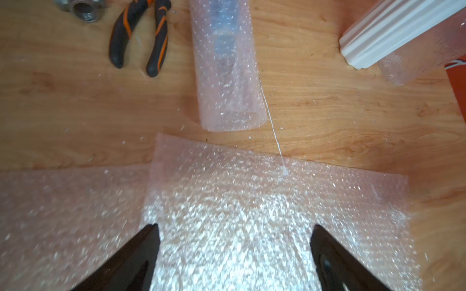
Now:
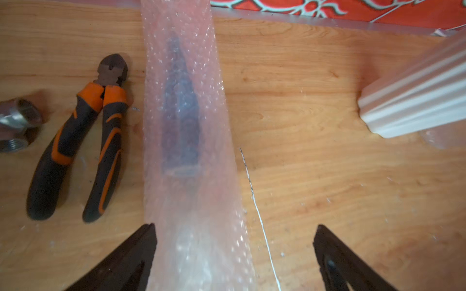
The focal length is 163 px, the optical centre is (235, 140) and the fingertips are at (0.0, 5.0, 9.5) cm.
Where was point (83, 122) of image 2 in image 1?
[141, 8]
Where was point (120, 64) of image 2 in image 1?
out of view
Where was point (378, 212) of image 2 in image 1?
[349, 116]
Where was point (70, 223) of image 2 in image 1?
[132, 78]
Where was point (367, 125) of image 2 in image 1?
[345, 58]
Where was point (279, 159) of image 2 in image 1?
[280, 68]
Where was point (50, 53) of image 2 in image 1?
out of view
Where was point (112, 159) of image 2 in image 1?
[164, 35]
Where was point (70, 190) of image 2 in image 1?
[130, 58]
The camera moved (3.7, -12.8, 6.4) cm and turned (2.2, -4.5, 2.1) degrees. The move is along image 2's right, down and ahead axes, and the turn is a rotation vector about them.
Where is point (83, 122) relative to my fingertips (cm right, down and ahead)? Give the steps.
Match in image 1: (141, 8)
Lens distortion: small, but non-square pixels can throw off triangulation
Depth ≈ 15.6 cm
Right of the camera = (x - centre x) · depth / focal length = (83 - 235) · 15.6 / 163 = -14.5 cm
Down from the camera = (y - centre y) · depth / focal length = (122 - 140) · 15.6 / 163 = -1.7 cm
From the fingertips = (right, down, depth) - fingertips = (-14.5, -1.7, 15.6) - (0.0, 5.0, 9.5) = (-14.5, -6.7, 6.1) cm
Between the fingers? no
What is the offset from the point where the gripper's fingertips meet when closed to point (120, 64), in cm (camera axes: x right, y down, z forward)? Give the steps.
Match in image 1: out of view, so can't triangulate
Depth ≈ 17.9 cm
Right of the camera ≈ -12.7 cm
Down from the camera ≈ -7.9 cm
From the fingertips = (right, down, depth) - fingertips = (-12.7, -7.9, 17.9) - (0.0, 5.0, 9.5) = (-12.7, -12.9, 8.4) cm
Between the fingers? no
